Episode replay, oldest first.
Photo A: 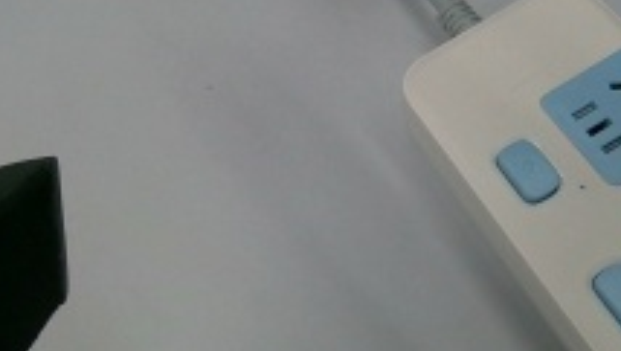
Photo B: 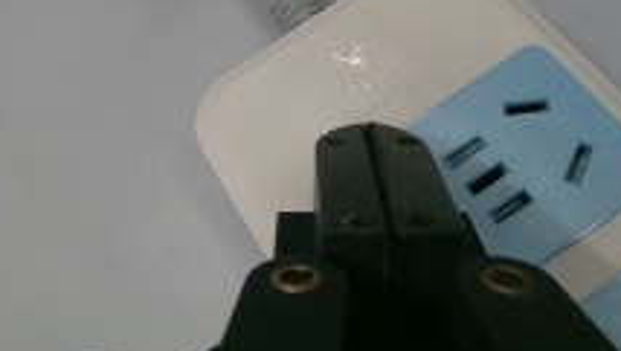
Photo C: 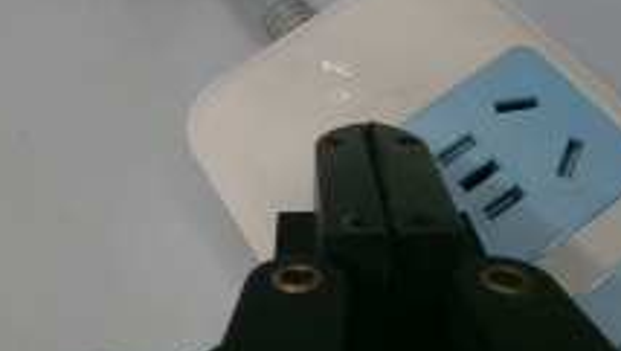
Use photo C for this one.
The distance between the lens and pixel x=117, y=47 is 0.175 meters.
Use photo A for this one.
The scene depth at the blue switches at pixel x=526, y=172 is 0.179 meters.
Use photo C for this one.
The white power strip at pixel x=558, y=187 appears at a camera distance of 0.108 meters.
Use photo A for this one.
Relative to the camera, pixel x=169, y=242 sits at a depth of 0.226 meters.
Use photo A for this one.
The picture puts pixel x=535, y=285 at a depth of 0.177 meters.
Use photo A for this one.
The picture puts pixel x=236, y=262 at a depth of 0.218 meters.
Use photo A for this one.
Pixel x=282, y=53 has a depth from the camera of 0.245 meters.
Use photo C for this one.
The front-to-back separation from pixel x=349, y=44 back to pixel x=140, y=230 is 0.023 meters.
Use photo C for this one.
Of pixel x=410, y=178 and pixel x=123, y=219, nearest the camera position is pixel x=410, y=178.
